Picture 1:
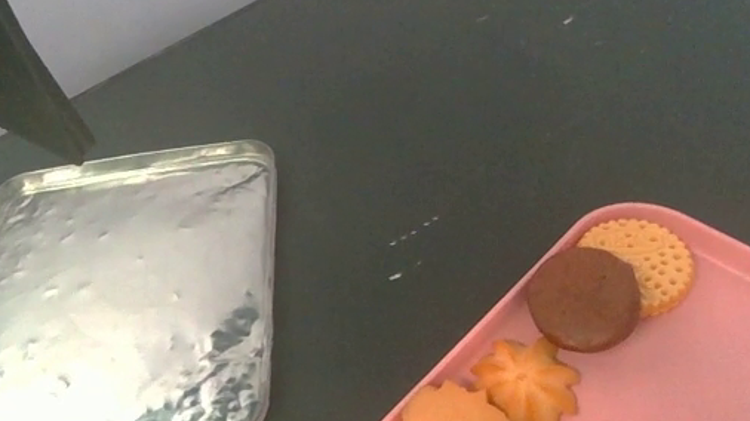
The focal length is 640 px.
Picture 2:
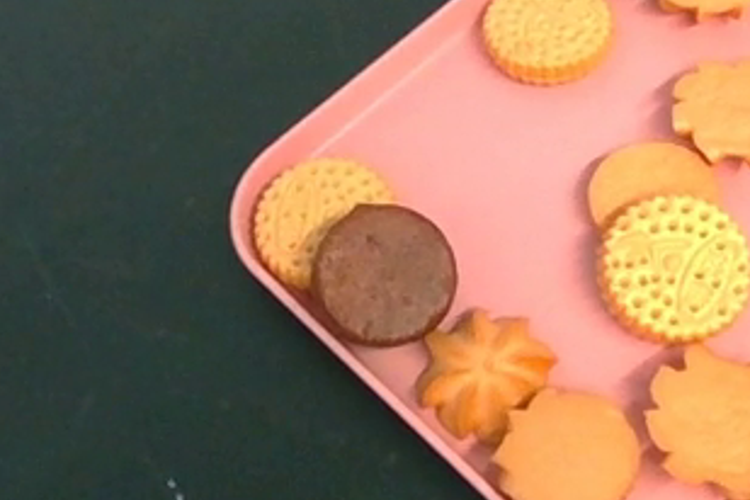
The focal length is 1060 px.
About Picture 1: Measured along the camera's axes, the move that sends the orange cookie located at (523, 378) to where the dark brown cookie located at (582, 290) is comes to 1.0 in right, 1.4 in up and 0.3 in forward.
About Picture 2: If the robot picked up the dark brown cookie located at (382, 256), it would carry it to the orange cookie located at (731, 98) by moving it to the right in the frame.
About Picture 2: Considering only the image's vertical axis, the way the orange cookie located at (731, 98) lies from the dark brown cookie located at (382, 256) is up.
